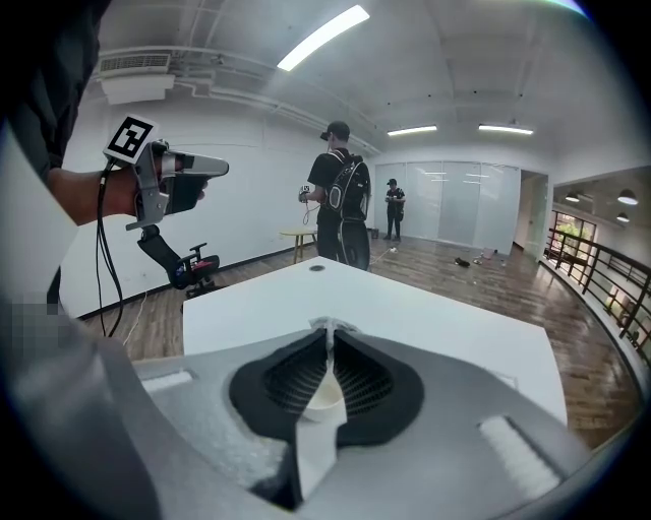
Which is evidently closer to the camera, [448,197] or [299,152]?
[299,152]

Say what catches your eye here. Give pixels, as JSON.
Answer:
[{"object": "cup", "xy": [323, 401]}]

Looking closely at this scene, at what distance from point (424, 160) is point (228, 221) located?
489.7cm

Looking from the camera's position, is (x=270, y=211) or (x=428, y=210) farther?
(x=428, y=210)

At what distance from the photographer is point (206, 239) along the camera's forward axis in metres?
1.966

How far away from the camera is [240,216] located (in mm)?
2282

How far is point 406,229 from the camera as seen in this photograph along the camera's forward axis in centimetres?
438.9

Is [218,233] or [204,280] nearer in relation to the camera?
[204,280]

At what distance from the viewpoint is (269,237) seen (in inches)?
108.23

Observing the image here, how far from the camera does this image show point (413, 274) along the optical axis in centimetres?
209.1

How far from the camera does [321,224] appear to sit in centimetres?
118.6

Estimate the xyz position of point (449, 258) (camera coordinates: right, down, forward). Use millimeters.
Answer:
(2319, -23, 2616)

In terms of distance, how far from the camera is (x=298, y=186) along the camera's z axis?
2.933 metres

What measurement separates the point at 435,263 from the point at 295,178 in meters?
3.092

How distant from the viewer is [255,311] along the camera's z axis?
0.349 metres

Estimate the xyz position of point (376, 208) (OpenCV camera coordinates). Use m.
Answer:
(1.508, -1.689, 4.861)

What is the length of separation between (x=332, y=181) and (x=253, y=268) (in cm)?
196.7

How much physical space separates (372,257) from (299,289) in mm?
2543
